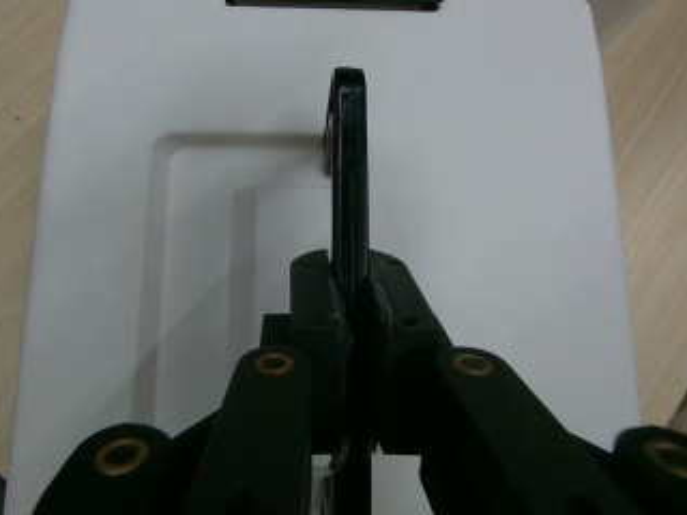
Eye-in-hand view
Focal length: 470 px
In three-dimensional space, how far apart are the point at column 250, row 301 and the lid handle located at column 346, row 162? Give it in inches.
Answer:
~1.9 inches
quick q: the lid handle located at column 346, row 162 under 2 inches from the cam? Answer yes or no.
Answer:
No
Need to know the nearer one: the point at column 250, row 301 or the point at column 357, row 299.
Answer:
The point at column 357, row 299
